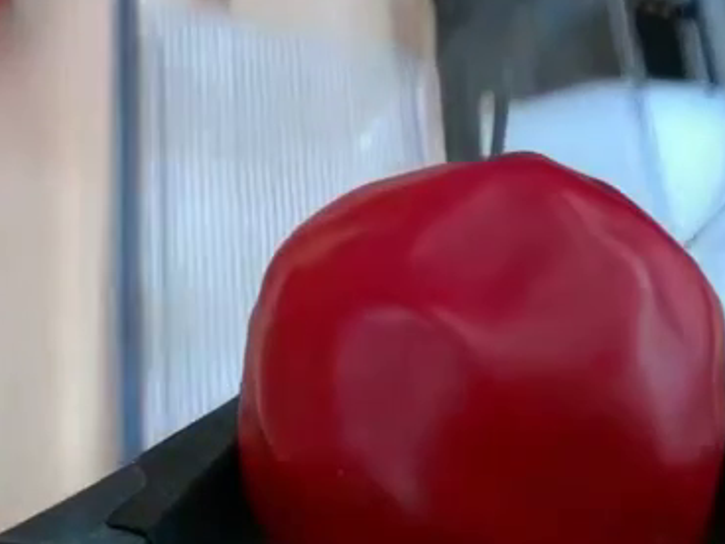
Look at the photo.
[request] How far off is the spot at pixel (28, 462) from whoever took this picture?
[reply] 0.192 metres
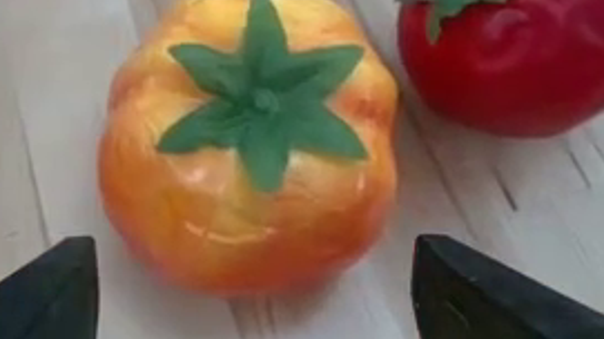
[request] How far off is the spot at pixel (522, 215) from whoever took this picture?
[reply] 0.236 metres
